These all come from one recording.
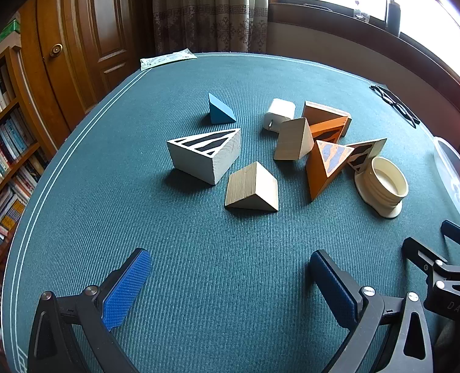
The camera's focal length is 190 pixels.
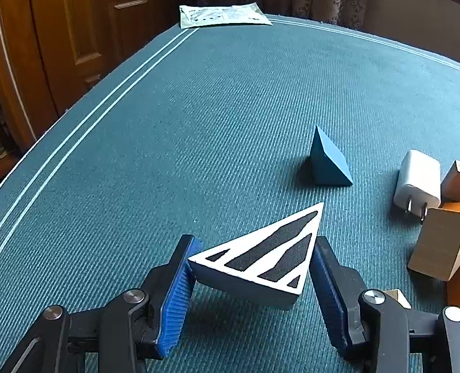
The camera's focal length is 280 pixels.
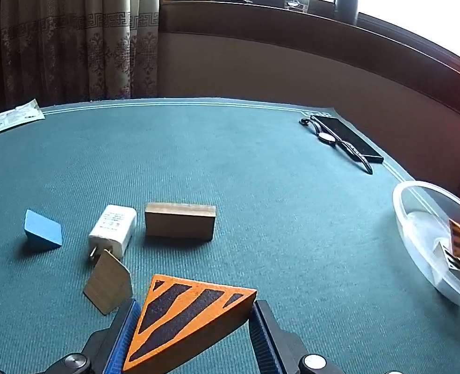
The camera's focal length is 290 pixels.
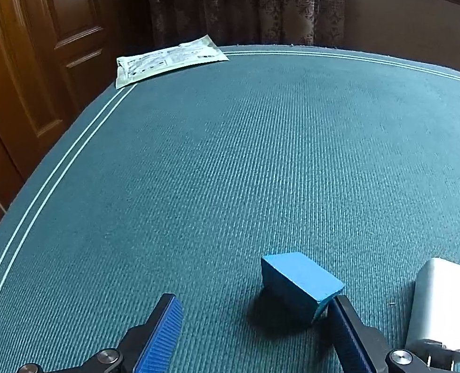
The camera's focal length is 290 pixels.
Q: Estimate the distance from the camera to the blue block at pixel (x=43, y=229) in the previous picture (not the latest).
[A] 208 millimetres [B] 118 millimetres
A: A
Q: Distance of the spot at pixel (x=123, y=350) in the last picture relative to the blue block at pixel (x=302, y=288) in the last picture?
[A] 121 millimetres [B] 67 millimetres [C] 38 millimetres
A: B
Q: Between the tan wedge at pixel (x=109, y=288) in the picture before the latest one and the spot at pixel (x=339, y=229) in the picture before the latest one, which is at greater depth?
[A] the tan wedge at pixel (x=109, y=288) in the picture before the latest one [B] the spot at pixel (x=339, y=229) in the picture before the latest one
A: B
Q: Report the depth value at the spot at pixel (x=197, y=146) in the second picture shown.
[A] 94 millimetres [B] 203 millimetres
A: B
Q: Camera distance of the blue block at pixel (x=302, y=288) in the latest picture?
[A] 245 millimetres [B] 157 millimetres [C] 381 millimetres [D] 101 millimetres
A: D
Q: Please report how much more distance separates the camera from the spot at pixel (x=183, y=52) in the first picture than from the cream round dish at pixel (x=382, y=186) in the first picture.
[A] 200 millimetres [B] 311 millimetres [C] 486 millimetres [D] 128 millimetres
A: B
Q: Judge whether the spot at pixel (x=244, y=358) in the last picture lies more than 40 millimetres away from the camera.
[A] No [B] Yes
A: B
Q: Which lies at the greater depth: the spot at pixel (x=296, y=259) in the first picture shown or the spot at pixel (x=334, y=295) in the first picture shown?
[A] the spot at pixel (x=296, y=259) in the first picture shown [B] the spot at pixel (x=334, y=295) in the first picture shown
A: A
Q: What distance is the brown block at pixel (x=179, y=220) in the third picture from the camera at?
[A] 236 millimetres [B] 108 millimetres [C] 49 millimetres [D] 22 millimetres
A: A
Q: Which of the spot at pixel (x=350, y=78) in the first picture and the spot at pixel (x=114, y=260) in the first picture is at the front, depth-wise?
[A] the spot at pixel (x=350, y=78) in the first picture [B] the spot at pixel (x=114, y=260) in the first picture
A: B
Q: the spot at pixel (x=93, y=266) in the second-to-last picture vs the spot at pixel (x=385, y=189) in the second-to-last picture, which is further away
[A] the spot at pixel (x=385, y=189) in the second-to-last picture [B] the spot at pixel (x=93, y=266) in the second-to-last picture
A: A
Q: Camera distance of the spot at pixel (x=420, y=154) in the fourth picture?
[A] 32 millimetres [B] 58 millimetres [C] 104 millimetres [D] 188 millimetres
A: D
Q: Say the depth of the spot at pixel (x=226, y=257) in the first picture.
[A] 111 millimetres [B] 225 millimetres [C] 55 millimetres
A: A
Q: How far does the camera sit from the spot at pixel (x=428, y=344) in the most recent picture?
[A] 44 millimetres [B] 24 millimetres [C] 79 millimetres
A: C
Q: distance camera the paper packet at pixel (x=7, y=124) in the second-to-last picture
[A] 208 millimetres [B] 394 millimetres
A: B
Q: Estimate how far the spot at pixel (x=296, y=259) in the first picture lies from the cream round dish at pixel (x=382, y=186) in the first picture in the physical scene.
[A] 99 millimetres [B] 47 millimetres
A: A
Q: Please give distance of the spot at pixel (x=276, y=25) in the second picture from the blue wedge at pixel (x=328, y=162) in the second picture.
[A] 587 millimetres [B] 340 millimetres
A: B
